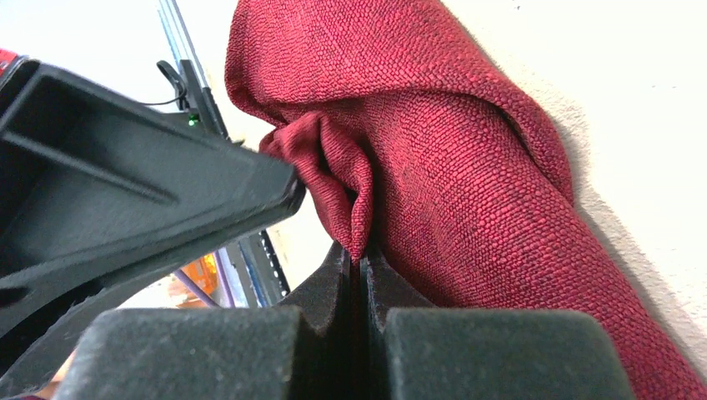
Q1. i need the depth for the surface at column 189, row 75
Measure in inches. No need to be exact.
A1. 15 inches from the camera.

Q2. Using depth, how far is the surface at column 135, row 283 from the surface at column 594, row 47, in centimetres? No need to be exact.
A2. I get 15 centimetres.

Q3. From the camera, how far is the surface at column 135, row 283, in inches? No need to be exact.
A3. Depth: 5 inches.

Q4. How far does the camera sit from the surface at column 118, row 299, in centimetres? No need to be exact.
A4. Maybe 13 centimetres.

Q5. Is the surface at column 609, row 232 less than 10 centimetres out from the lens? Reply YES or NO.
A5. YES.

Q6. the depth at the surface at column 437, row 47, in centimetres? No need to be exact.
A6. Somewhere near 8 centimetres.

